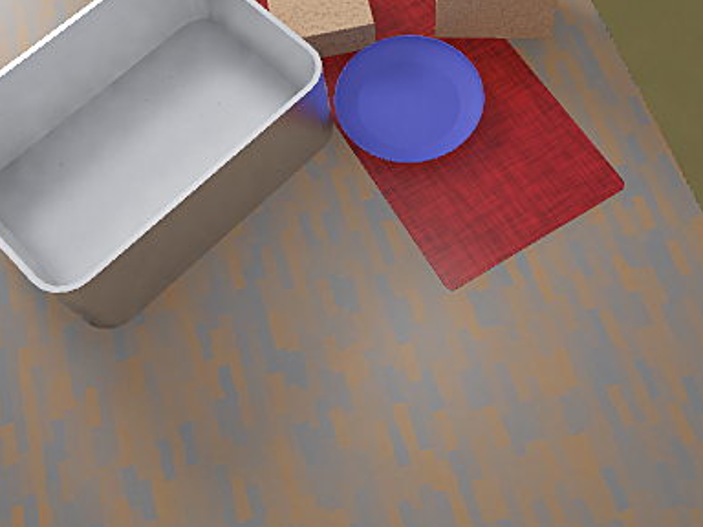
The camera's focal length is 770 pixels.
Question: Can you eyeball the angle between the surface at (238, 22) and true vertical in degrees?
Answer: 0

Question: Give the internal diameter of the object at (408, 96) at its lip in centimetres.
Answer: 15.2

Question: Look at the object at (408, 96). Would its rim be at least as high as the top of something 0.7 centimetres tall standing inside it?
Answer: yes

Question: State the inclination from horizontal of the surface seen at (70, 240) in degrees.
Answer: 0

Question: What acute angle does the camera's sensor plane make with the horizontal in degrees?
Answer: 22

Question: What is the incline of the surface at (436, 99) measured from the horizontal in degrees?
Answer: 0

